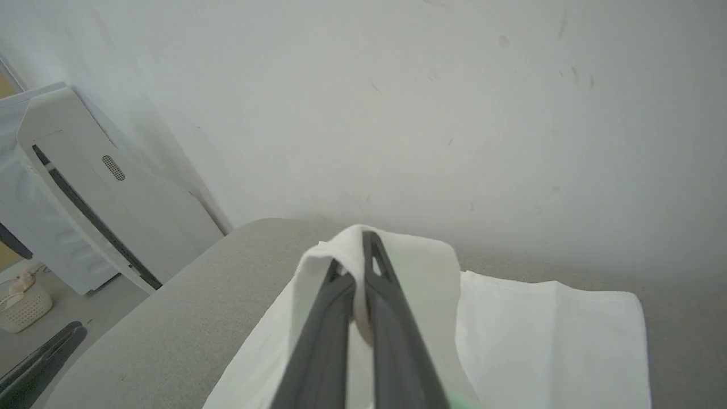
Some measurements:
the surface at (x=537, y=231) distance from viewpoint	0.488 m
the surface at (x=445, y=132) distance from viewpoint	0.467 m
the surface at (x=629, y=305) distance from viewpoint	0.266 m
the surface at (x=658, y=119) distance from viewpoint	0.319 m
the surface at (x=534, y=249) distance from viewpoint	0.510 m
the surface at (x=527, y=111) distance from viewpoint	0.389 m
